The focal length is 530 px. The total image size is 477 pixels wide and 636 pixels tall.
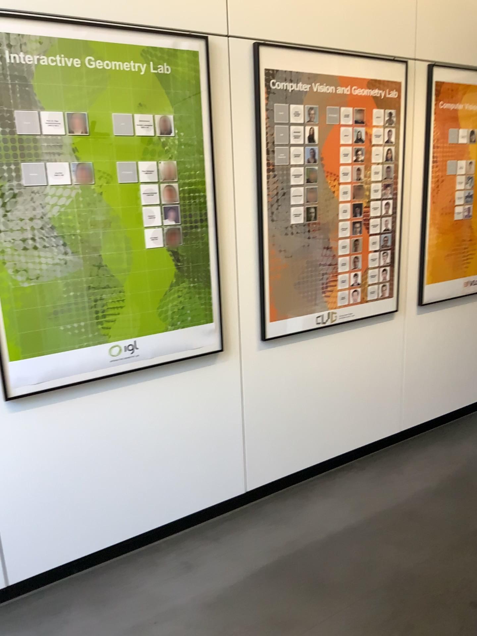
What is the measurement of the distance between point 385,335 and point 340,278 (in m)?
0.53

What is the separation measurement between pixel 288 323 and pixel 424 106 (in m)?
1.40

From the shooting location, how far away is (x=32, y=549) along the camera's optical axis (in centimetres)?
211

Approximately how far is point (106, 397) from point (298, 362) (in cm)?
101

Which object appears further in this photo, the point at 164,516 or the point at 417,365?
the point at 417,365

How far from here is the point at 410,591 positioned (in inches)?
81.5

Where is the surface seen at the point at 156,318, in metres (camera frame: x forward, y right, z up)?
(2.19, -0.33, -0.03)

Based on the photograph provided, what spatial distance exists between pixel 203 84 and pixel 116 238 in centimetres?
72

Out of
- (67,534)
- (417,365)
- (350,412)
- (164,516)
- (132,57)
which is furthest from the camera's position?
(417,365)

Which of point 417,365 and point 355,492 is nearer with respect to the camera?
point 355,492

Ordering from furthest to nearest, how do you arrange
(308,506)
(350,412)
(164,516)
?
(350,412) → (308,506) → (164,516)

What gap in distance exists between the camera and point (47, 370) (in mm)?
1984

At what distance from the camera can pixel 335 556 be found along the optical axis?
2271 millimetres

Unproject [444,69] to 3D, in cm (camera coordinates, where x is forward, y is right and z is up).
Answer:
(288, 113, 131)

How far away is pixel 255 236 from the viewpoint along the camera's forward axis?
7.91 ft

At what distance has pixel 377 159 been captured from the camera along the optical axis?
2.71 meters

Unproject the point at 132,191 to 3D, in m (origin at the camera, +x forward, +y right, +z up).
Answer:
(2.03, -0.41, 0.46)

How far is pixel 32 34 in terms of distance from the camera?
1747 mm

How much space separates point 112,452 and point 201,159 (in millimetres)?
1279

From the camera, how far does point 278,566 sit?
7.31ft

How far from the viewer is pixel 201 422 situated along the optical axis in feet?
8.01

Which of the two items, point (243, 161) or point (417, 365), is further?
point (417, 365)

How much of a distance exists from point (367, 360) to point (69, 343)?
1.69m
